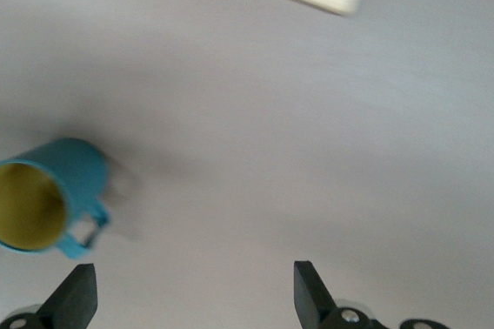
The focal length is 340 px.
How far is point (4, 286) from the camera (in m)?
0.39
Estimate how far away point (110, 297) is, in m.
0.39
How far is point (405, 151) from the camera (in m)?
0.35
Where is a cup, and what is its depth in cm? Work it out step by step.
Position in the image: (33, 194)
Edge pixels: (40, 146), (40, 251)
Size in pixels = 251 − 146 = 105 px
Real size ≈ 9.1 cm
Depth = focal length × real size / size in pixels = 340 × 9.1 / 105 = 29.5 cm
